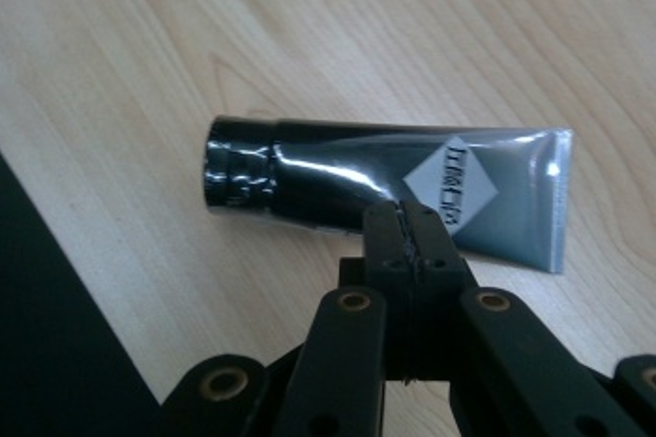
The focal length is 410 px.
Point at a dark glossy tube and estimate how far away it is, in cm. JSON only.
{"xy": [342, 179], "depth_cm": 14.7}
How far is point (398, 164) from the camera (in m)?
0.150
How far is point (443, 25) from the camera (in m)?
0.186
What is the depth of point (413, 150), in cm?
15.1
